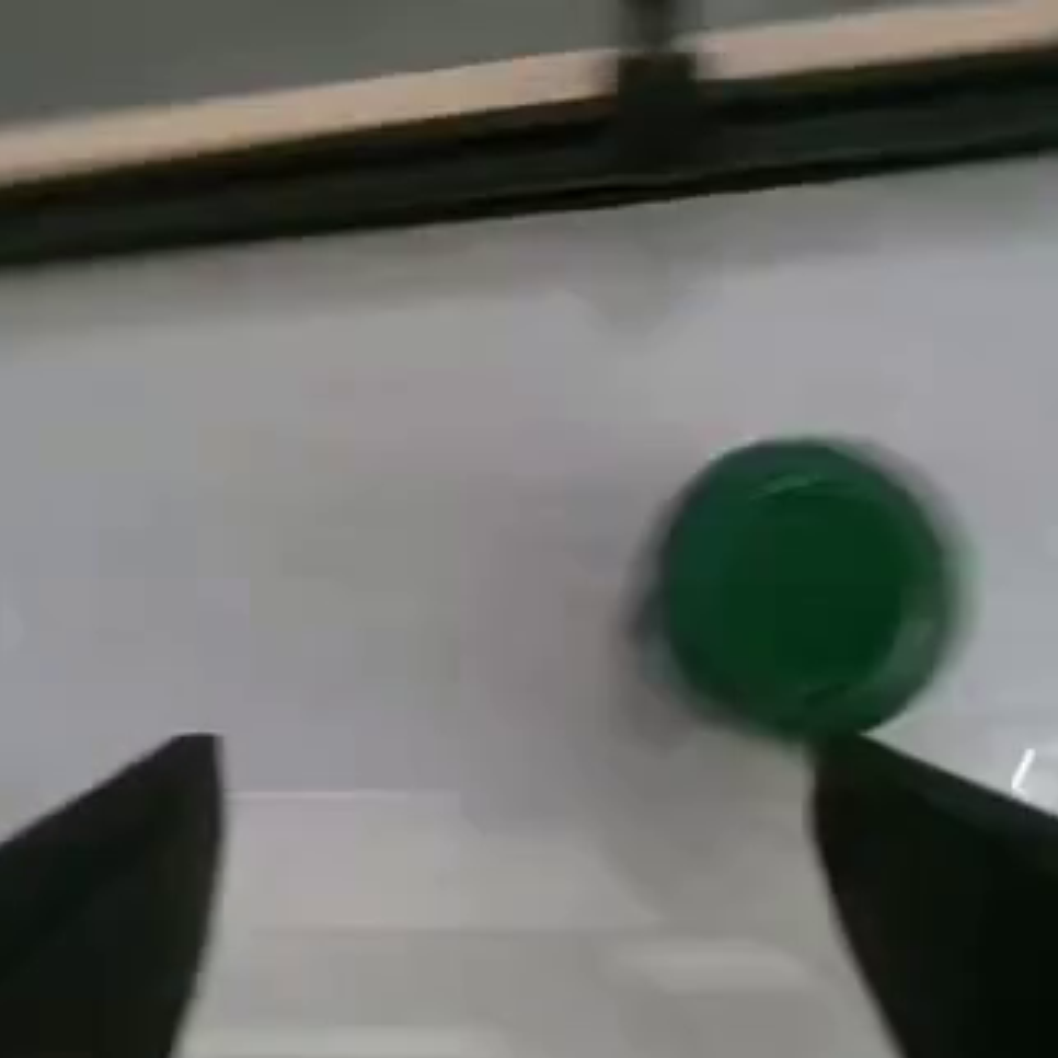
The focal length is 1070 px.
Would the green lid go between two walls 2.2 in apart? Write 1 for yes and 0 for no. 1
Work out how far the green lid is from the camera's viewpoint. Report lengths in inches. Number only. 6.1
